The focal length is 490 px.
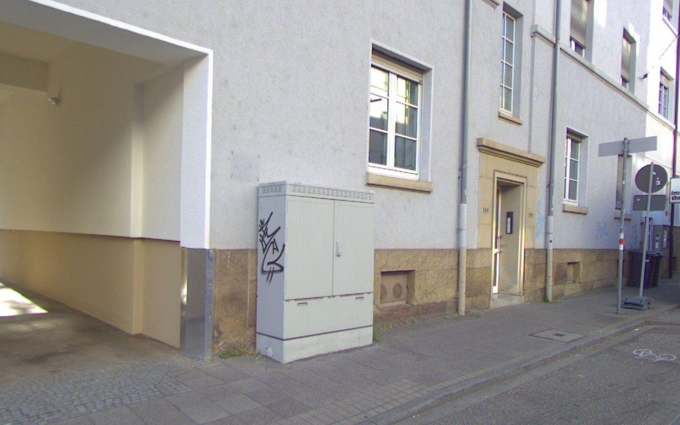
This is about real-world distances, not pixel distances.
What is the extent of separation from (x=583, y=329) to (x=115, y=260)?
692 cm

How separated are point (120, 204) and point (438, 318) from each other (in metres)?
4.89

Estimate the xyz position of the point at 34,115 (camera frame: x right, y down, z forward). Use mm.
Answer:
(-5950, -1817, 9562)

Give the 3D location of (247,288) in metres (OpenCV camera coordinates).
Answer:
(-1.01, 0.81, 5.36)

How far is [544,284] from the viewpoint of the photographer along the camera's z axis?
1071 cm

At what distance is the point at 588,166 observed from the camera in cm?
1265

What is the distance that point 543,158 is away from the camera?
1050cm

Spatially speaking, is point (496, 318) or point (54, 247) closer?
point (496, 318)

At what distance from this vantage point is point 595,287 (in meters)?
12.8

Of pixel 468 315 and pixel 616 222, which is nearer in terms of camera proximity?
pixel 468 315

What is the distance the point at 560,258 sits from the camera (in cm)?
1133

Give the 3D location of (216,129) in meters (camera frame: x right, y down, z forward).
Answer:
(-1.28, -0.83, 5.14)

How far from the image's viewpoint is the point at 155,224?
5916mm

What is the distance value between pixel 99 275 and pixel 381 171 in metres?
4.41

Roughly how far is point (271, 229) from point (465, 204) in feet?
13.7

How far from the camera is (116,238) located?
6.65 meters

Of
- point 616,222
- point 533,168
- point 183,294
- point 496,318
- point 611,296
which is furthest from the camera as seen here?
point 616,222

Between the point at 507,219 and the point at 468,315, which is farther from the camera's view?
the point at 507,219

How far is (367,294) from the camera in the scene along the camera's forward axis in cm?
591

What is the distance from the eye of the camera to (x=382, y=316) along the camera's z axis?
6938 millimetres

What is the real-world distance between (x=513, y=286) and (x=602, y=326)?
244 centimetres

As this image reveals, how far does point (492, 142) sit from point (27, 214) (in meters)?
9.23

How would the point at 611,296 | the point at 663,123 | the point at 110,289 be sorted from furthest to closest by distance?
1. the point at 663,123
2. the point at 611,296
3. the point at 110,289
